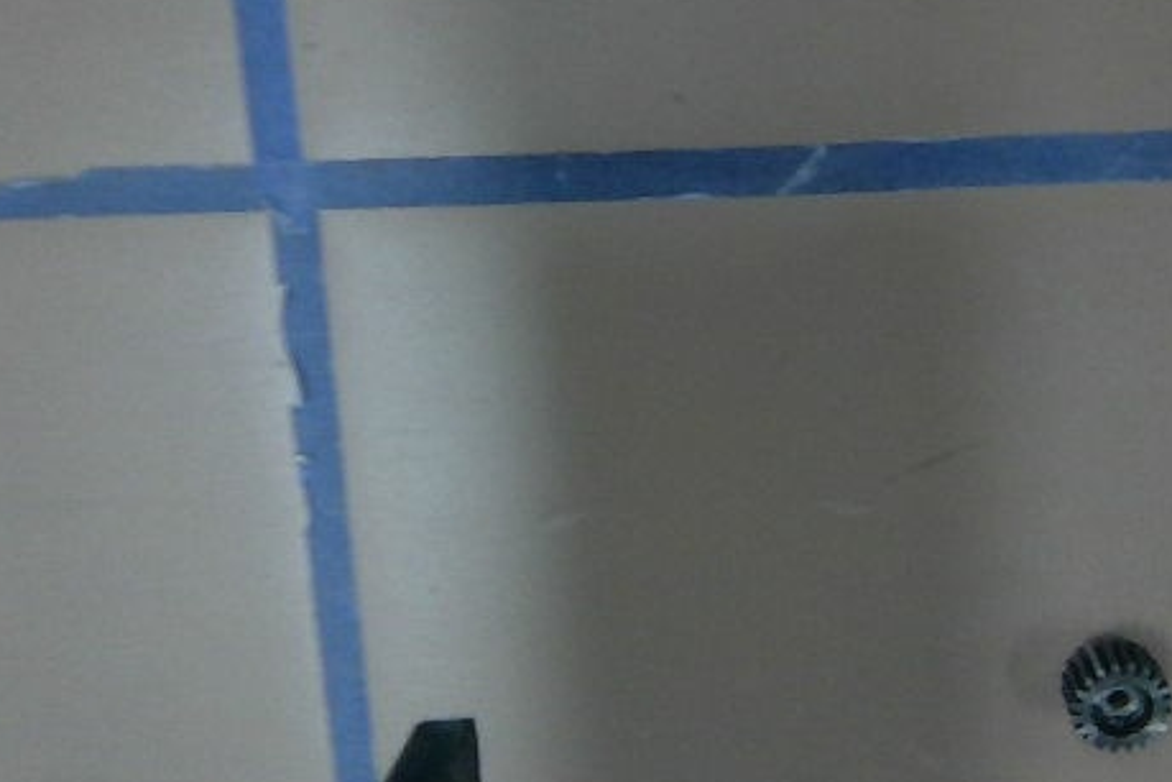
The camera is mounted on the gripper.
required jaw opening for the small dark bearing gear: 2.2 centimetres.
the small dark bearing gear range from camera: 26.0 centimetres.
